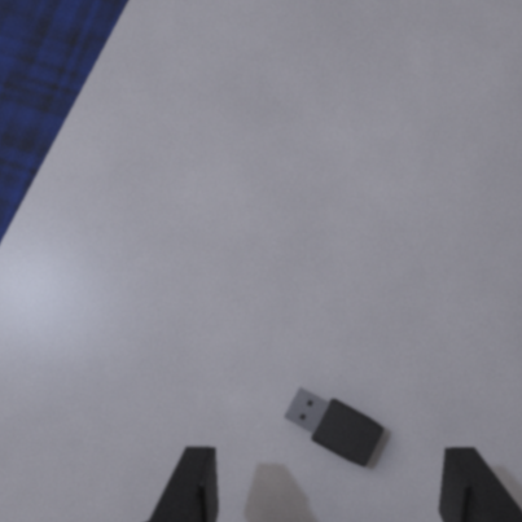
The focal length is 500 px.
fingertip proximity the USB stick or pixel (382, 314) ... the USB stick
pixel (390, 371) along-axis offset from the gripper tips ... 0.044m
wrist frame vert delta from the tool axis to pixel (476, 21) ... up by 0.142m
